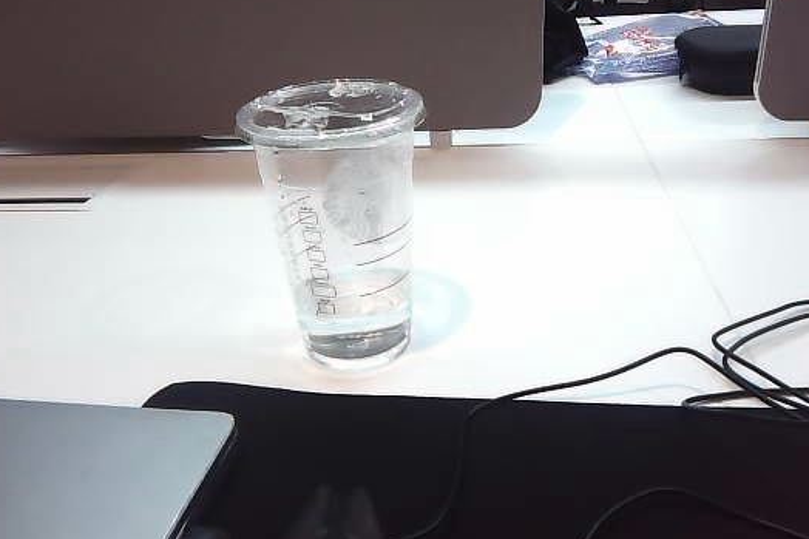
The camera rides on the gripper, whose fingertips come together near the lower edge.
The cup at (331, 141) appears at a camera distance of 12.9 in.
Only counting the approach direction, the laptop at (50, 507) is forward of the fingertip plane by 5.0 in.
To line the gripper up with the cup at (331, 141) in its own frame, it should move 1.3 in to the left and 1.9 in down.
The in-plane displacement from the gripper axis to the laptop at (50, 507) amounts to 5.6 in to the left and 6.3 in down.
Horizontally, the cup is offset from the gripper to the left.
